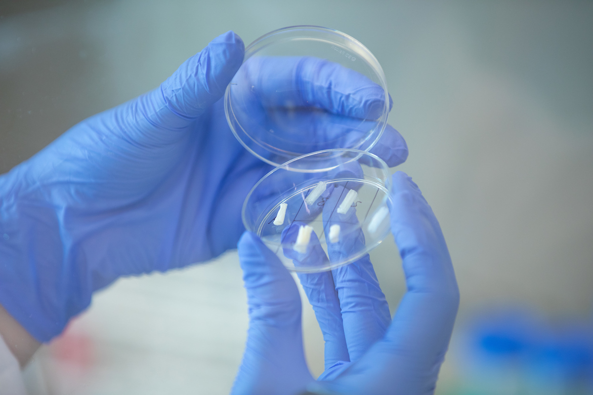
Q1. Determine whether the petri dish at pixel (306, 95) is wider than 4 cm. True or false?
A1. True.

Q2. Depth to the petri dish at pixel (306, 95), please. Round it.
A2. 15 cm.

